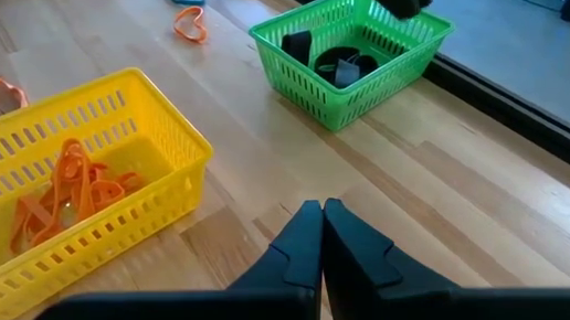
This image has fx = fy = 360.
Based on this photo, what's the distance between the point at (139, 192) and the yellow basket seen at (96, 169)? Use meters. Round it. 0.08 m
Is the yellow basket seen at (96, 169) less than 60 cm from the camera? yes
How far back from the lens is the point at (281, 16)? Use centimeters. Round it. 31 cm
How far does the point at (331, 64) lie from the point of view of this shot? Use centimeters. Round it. 33 cm
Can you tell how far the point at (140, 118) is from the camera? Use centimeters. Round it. 28 cm
